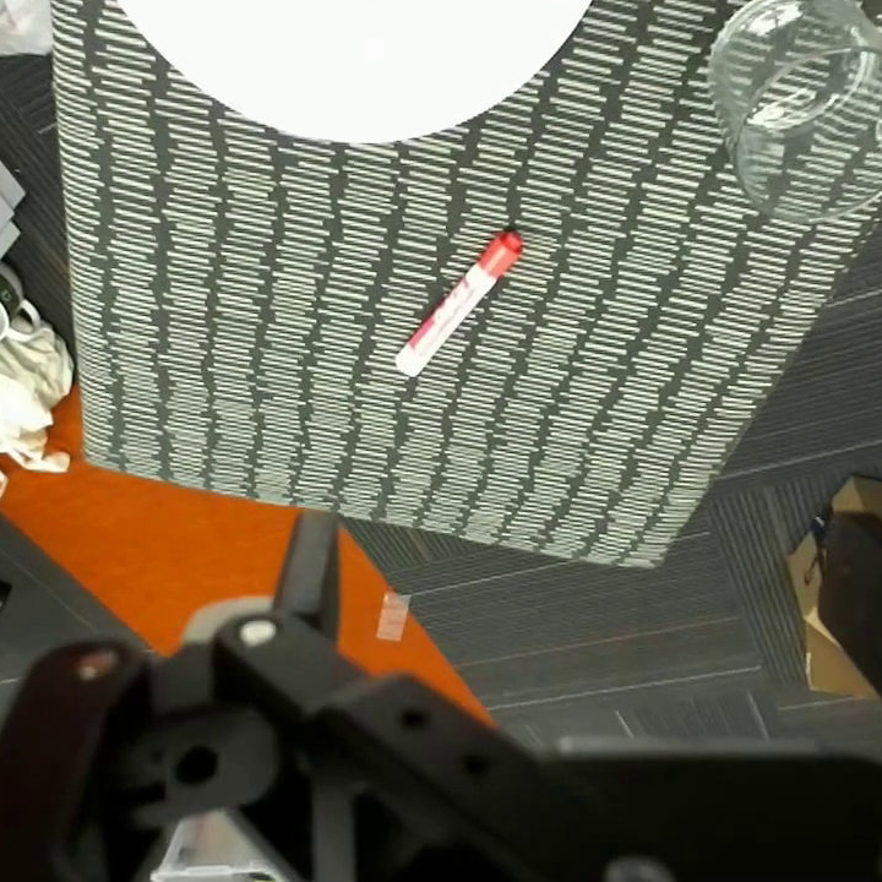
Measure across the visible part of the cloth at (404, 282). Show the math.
True span ≈ 48.0 cm
Endpoints: (71, 282), (836, 282)
Apparent span = 836 − 71 = 765 px
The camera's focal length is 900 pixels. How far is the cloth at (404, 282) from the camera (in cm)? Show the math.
Distance from the camera = focal length × true span ÷ apparent span = 900 × 48.0 ÷ 765 = 56.5 cm
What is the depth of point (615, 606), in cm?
168.9
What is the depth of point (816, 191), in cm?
49.9
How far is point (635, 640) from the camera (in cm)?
175.4
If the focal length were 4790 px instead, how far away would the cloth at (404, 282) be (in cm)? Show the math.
Distance from the camera = focal length × true span ÷ apparent span = 4790 × 48.0 ÷ 765 = 300.5 cm
